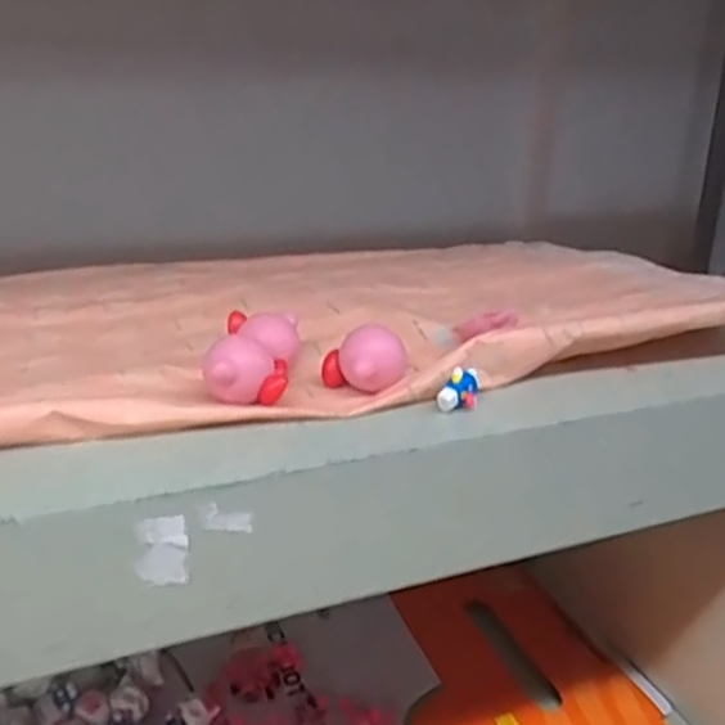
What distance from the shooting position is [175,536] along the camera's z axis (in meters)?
0.26

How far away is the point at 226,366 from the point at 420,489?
0.09 meters

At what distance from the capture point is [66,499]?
250mm

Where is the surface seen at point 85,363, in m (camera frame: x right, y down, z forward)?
(-0.132, 0.000, 0.365)

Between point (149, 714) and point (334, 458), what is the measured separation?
1.060ft

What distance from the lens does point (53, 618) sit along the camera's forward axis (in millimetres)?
247

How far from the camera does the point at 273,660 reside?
553mm

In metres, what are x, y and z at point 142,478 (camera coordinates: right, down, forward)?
(-0.076, 0.040, 0.265)

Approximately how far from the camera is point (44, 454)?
0.28 m

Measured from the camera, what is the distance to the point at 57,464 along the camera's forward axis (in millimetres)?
272

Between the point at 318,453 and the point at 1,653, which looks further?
the point at 318,453

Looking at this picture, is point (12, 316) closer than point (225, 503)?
No

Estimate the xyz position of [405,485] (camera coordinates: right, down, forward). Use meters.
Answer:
(0.016, 0.046, 0.290)

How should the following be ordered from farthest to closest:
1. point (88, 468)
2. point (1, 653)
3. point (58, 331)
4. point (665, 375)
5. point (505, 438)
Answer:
point (58, 331)
point (665, 375)
point (505, 438)
point (88, 468)
point (1, 653)

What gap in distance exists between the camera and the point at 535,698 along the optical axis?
20.50 inches

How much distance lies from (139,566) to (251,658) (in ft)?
1.08

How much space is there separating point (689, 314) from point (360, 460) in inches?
7.10

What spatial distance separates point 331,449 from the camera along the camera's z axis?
28.6 centimetres

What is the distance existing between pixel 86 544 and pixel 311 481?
0.08m

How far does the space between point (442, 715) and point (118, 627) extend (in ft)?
1.04

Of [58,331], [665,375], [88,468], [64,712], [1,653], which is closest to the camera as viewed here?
[1,653]

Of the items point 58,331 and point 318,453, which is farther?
point 58,331

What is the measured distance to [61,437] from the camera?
287 millimetres
